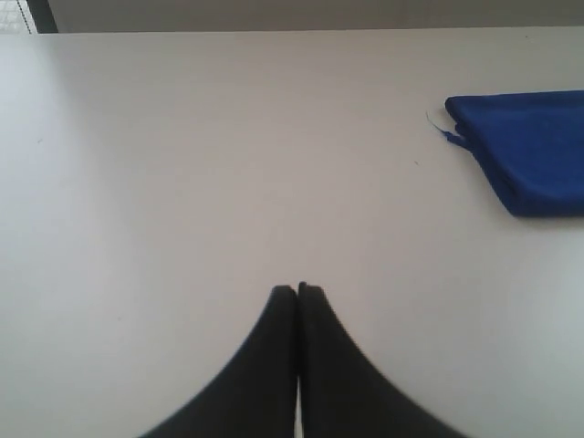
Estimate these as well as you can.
- the blue towel seen at (529, 151) or the surface at (48, 23) in front: blue towel seen at (529, 151)
- d(the blue towel seen at (529, 151), the surface at (141, 350)) (mm): 362
- depth reading for the surface at (182, 125) (mm): 475
- lens-to-surface at (141, 350) distance (mm): 273
- which nearer the surface at (99, 204) or the surface at (209, 423): surface at (209, 423)
- straight-line distance the surface at (48, 23) to the surface at (99, 204) (mm): 487
- camera-to-surface at (178, 387) distance (mm): 256
- d(the surface at (209, 423), the surface at (178, 387)) (mm): 215
